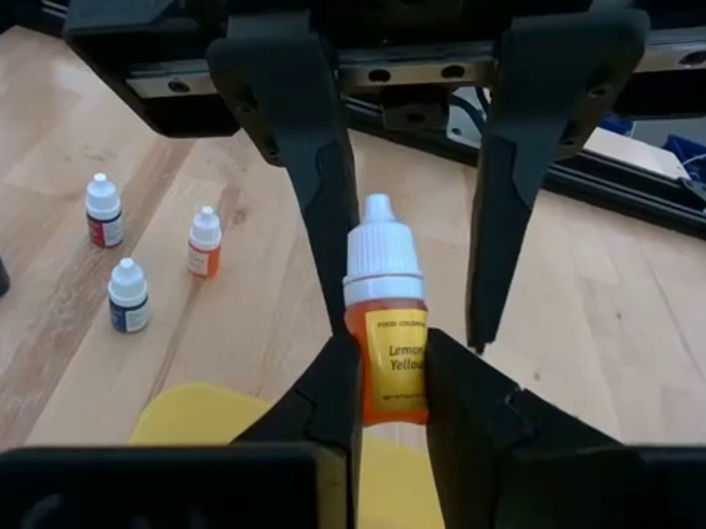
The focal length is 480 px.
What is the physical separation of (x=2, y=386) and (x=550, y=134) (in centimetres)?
24.7

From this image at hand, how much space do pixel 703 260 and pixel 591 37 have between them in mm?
484

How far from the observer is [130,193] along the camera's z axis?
310 millimetres

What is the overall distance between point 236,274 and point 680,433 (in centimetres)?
31.1

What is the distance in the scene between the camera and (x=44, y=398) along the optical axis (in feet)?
0.708

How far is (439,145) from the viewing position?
447mm

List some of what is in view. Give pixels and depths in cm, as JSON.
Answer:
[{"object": "food coloring bottle", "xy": [386, 345], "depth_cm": 9.6}]

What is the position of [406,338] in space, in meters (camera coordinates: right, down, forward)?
(0.011, 0.015, 0.096)

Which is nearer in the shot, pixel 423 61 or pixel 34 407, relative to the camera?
pixel 423 61

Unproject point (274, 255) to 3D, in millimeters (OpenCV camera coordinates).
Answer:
(-52, -6, 314)

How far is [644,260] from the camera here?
44.4 cm

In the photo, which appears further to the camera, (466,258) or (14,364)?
(466,258)

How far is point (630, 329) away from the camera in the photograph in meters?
0.375

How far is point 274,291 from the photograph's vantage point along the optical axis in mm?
295

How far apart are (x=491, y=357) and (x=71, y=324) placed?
24.9 centimetres

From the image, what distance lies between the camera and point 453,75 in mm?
125

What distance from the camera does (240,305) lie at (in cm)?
28.1

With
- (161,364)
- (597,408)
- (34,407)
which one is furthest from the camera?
(597,408)
